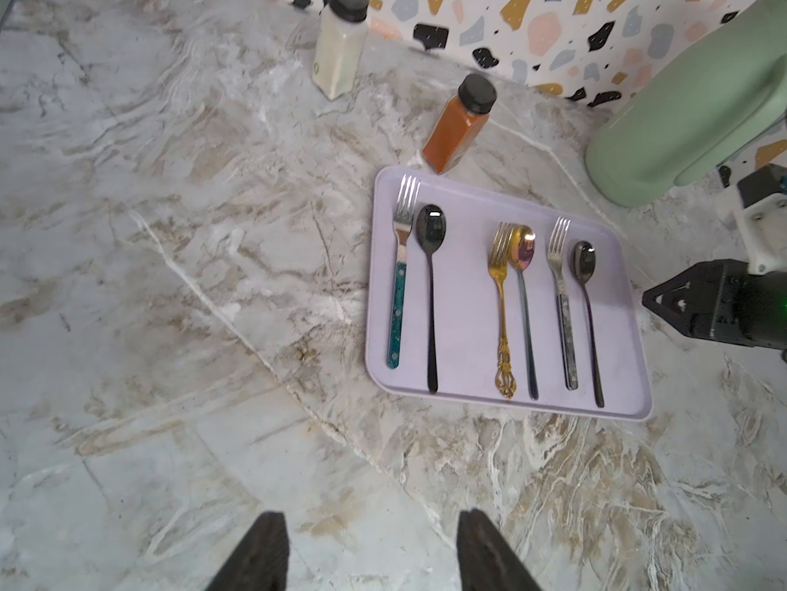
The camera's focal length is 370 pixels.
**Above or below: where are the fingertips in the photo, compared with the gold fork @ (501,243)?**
below

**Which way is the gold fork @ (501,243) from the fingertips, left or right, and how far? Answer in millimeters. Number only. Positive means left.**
-158

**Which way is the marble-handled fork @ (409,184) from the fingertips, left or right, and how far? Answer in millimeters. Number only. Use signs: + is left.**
-42

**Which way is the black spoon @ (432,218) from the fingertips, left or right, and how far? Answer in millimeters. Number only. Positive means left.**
-65

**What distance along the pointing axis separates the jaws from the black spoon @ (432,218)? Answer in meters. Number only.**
0.373

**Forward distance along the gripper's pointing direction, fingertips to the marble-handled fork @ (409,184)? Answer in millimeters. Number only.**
420

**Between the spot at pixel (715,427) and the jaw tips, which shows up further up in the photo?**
the spot at pixel (715,427)

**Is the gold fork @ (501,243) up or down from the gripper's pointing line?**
down

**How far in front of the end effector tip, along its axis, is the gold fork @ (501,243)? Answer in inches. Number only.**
15.5

